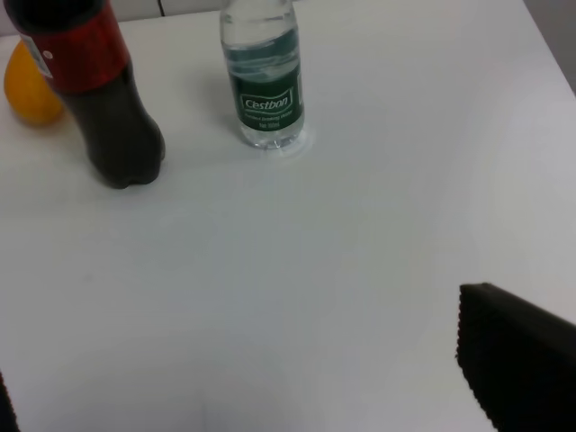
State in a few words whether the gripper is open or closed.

It looks open

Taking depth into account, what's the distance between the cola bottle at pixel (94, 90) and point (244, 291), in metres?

0.166m.

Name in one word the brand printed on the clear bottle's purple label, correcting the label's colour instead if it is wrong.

Green

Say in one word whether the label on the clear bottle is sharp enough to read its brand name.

Yes

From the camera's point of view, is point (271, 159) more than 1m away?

No.

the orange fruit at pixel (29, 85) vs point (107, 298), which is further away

The orange fruit at pixel (29, 85).

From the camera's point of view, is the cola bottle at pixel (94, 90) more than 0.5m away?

No.

